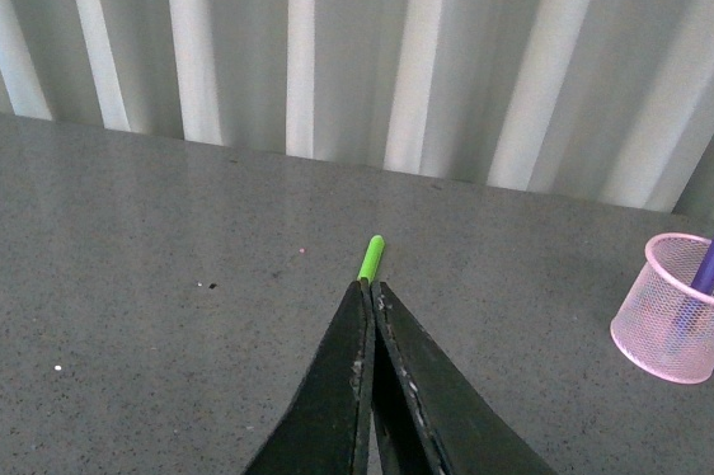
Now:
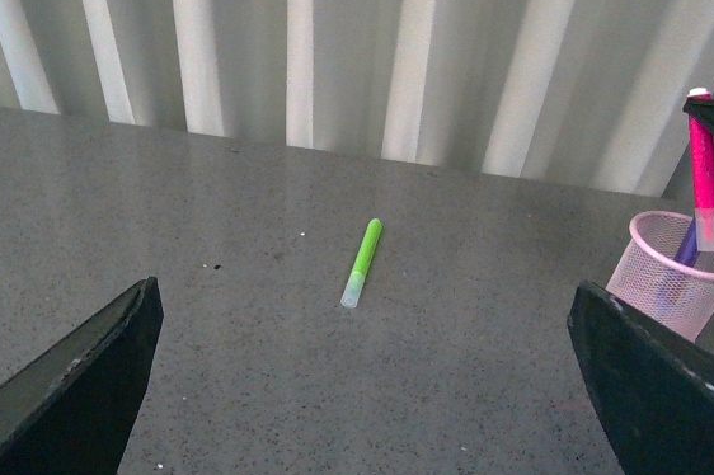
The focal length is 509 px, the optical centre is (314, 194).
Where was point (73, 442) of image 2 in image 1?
on the gripper
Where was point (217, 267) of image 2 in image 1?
[213, 286]
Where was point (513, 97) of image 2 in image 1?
[521, 108]
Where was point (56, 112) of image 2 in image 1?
[50, 118]
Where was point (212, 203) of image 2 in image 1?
[209, 216]
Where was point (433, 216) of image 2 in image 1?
[438, 232]
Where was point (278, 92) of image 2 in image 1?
[278, 99]
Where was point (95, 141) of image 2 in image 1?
[89, 149]
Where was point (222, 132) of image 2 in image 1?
[220, 141]
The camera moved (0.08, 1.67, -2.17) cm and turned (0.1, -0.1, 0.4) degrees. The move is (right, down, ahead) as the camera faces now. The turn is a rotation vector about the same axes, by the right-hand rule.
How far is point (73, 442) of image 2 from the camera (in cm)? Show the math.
In image 1: it moves with the camera, so can't triangulate
Estimated depth: about 7.0 cm
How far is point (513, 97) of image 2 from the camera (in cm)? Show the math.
In image 1: (521, 108)
Lens distortion: small
With the camera's turn undone = (521, 108) rotated by (-0.1, 0.1, -0.4) degrees = (521, 107)
Disparity in y = 107 - 97 = 10 px
Pixels from centre = 107 - 194 = -87 px
Depth = (focal length * move down - pixels from centre * move ahead) / disparity = (509 * 1.67 - (-87) * (-2.17)) / 10 = (850.03 - 188.79) / 10 = 661.24 / 10 = 66.1 cm
